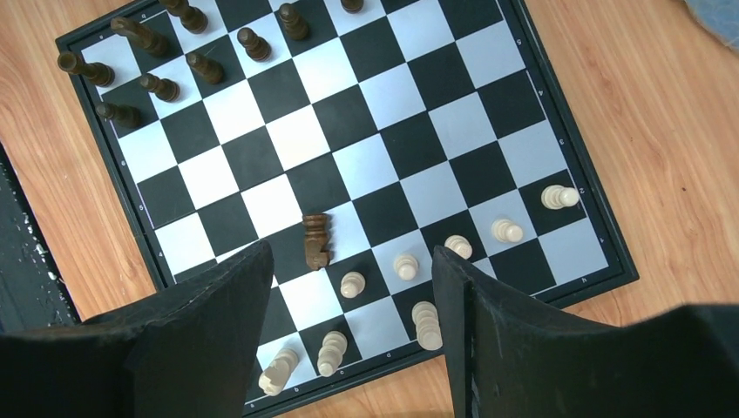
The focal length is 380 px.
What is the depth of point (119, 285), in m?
0.297
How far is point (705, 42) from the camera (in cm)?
25.9
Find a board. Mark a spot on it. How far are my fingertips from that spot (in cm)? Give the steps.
Where the fingertips would meet: pixel (350, 252), depth ≈ 14.9 cm
Board: pixel (410, 132), depth ≈ 25.5 cm
Forward = object depth - fingertip depth = 25.5 - 14.9 = 10.6 cm
Right of the fingertips ≈ 3.6 cm
Down from the fingertips ≈ -6.8 cm
Total distance = √(forward² + right² + down²) = √(10.6² + 3.6² + (-6.8)²) = 13.1 cm
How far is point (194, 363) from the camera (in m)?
0.081
